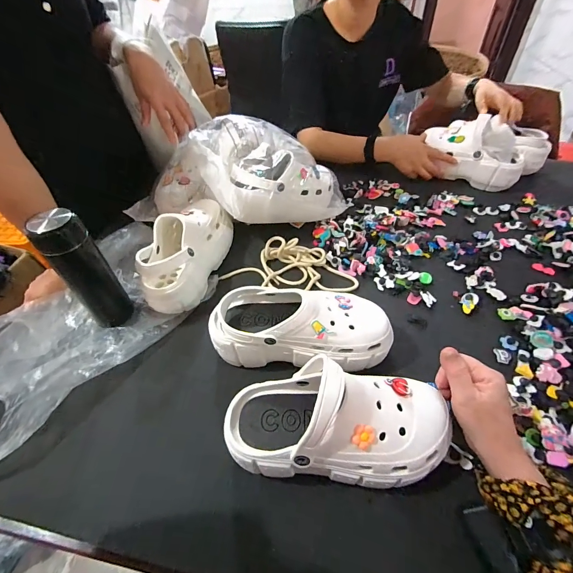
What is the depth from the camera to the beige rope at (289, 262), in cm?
58.2
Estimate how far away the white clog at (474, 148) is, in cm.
75.9
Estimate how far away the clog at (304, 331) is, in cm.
44.6
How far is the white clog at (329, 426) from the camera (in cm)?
32.7
